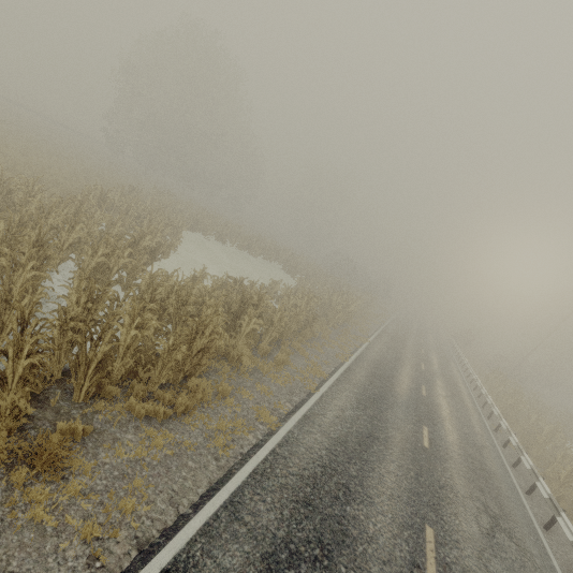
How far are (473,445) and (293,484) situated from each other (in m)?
10.7

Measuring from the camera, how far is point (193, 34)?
34183 millimetres

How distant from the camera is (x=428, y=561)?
21.2 ft

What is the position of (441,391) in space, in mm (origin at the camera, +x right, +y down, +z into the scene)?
(8553, 5846, 19417)

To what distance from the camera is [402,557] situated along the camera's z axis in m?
6.23

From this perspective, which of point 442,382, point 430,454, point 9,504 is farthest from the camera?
point 442,382

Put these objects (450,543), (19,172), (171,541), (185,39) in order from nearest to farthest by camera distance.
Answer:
(171,541), (450,543), (19,172), (185,39)

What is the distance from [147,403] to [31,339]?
92.6 inches

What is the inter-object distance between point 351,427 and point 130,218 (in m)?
13.8

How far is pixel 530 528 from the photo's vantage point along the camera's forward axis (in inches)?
399

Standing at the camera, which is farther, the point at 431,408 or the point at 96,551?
the point at 431,408

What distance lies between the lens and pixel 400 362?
20.8m

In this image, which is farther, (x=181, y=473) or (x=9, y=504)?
(x=181, y=473)

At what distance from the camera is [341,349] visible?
686 inches

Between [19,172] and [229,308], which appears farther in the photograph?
[19,172]

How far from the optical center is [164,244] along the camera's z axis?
623 inches

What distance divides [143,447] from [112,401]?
116cm

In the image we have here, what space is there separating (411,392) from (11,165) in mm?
22868

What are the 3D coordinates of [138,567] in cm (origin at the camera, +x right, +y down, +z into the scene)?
(-179, 340, 398)

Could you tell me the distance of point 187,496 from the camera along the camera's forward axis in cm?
532
